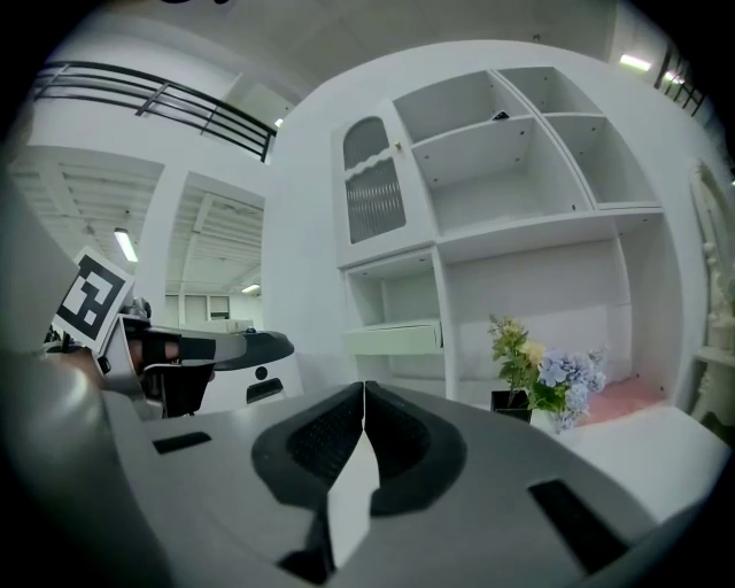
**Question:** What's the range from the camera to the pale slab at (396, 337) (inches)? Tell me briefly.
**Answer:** Measured from the camera, the pale slab at (396, 337) is 14.3 in away.

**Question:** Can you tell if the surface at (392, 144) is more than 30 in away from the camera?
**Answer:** no

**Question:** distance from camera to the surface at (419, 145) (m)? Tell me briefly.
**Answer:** The range from the camera to the surface at (419, 145) is 0.398 m.

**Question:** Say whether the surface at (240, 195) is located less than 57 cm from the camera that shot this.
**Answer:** no

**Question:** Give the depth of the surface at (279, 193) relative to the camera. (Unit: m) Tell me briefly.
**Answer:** The distance between the lens and the surface at (279, 193) is 1.253 m.

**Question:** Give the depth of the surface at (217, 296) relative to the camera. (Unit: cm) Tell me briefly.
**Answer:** The range from the camera to the surface at (217, 296) is 438.6 cm.

